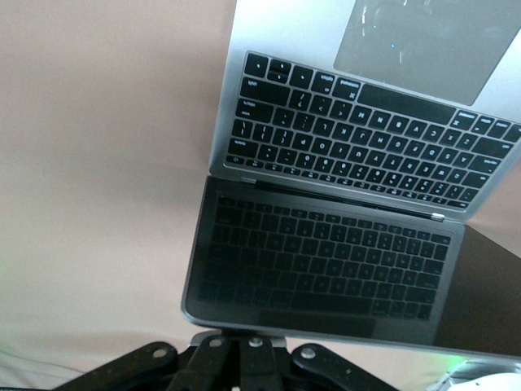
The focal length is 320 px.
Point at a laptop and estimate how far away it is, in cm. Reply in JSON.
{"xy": [368, 128], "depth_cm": 28.8}
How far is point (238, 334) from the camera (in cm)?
12.9
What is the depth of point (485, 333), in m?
0.20
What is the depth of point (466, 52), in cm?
25.4
